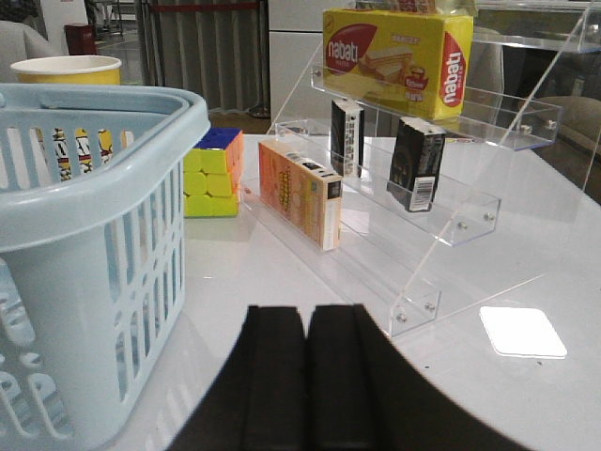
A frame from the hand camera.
distance from camera to the spot at pixel (123, 394)?
approximately 11.4 inches

distance from camera to the spot at pixel (27, 311)?
approximately 8.7 inches

Please report the distance between the lens and the spot at pixel (338, 105).
approximately 19.1 inches

The spot at pixel (129, 322) is how far from the camera?
approximately 10.9 inches

Which one is more distant from the lens: the spot at pixel (27, 325) or the spot at pixel (438, 85)?
the spot at pixel (438, 85)

how far away is the spot at pixel (425, 412) from the camera in this shot
approximately 2.9 inches

